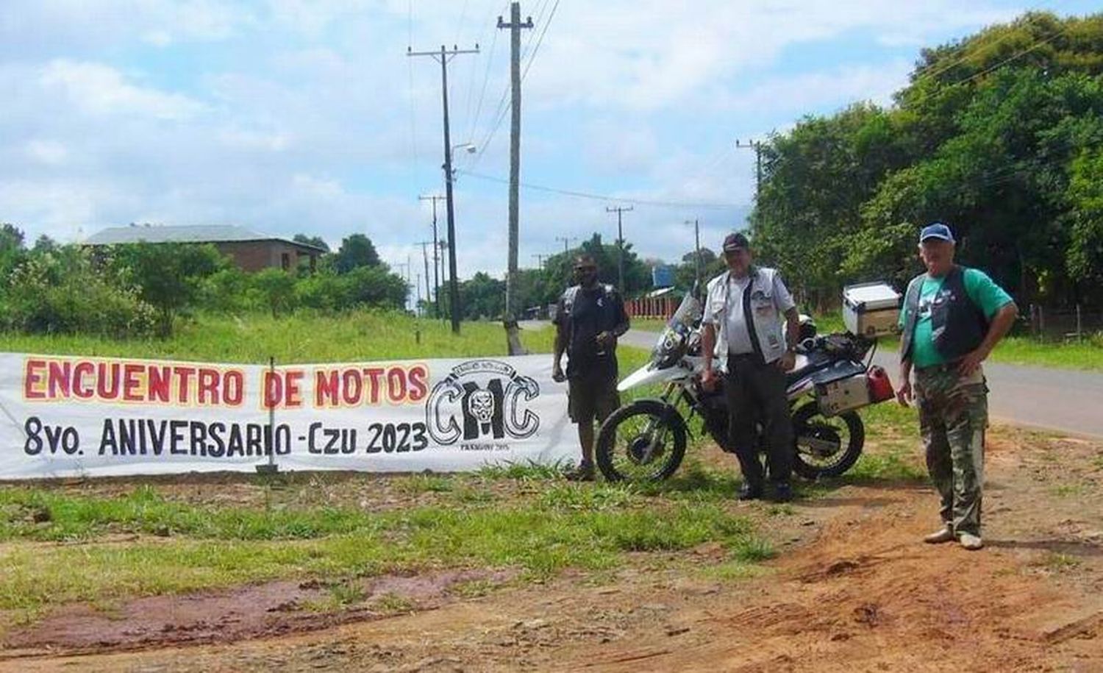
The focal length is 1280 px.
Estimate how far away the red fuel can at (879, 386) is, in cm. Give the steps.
Edge pixels: (872, 366), (884, 401)
Real size ≈ 27.1 cm
Size in pixels = √((884 − 872)² + (401 − 366)²) = 37 px
Distance = focal length × real size ÷ size in pixels = 1280 × 27.1 ÷ 37 = 937.5 cm
